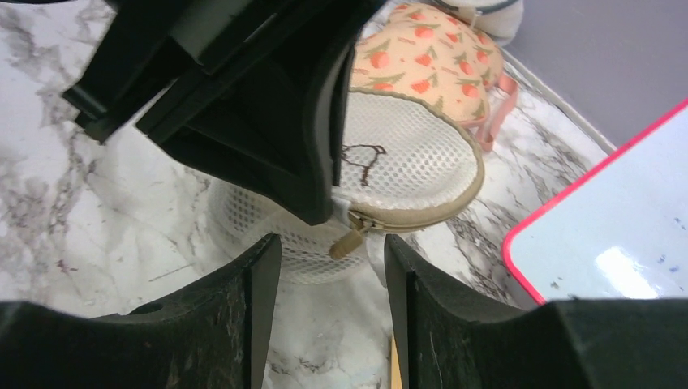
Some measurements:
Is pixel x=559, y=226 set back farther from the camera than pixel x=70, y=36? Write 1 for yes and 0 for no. 0
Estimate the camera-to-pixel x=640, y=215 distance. 0.282 m
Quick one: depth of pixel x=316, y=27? 0.081 m
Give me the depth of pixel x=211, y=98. 0.098 m
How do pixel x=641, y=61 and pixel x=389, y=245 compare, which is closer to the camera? Pixel x=389, y=245
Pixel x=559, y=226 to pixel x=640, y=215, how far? 0.064 m
